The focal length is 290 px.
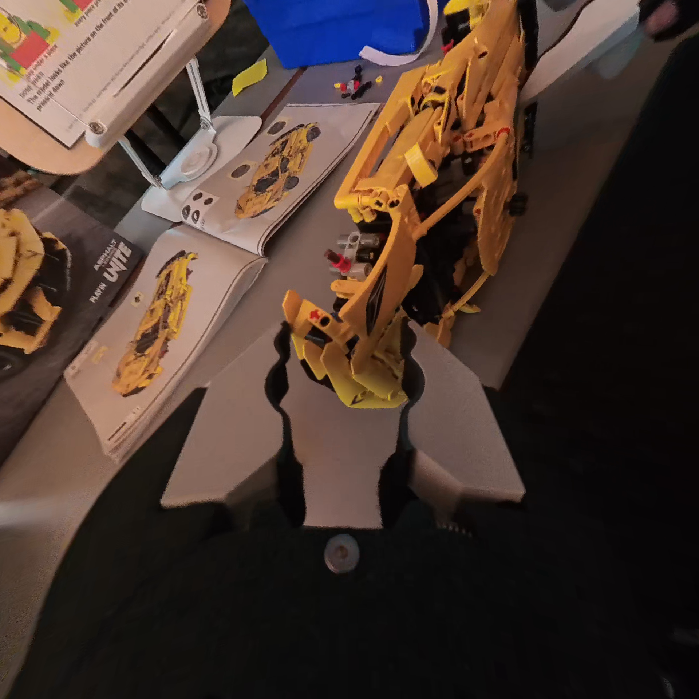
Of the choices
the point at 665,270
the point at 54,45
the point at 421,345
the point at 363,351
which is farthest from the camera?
the point at 54,45

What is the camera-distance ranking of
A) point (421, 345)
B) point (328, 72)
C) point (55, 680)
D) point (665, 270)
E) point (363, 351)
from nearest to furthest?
point (55, 680) → point (421, 345) → point (363, 351) → point (665, 270) → point (328, 72)

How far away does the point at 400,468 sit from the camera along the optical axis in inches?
8.20

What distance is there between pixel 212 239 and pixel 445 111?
327 mm

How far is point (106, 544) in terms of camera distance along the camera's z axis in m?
0.054

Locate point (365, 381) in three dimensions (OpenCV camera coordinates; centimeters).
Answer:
(0.8, 1.6, 14.8)

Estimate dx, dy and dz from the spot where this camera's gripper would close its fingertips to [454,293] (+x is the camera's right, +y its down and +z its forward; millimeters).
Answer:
(72, -24, 47)

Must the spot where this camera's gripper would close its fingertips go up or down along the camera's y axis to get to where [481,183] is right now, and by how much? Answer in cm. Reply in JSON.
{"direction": "up", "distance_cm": 7.1}

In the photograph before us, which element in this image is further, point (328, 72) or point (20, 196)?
point (328, 72)

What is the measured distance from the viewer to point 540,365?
18.5 centimetres

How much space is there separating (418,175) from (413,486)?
136mm

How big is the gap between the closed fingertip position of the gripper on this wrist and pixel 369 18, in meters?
0.485

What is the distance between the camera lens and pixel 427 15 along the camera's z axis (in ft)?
1.219

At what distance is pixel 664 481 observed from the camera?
139mm

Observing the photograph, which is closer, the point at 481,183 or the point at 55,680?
the point at 55,680

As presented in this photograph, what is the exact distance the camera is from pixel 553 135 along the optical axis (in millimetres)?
268

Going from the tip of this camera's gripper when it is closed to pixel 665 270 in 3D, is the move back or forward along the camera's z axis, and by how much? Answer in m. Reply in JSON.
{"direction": "forward", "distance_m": 0.022}

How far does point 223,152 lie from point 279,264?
297 millimetres

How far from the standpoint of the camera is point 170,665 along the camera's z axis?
0.127ft

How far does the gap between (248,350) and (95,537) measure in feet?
0.213

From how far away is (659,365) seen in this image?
15.7cm

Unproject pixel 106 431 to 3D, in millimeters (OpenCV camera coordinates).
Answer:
(-266, 90, 321)

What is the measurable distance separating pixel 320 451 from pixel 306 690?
0.201 meters

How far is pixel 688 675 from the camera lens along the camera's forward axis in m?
0.118

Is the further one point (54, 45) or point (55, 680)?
point (54, 45)

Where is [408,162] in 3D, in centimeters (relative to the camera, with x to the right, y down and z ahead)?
(2.8, -8.9, 14.0)

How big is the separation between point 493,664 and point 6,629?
1.540ft
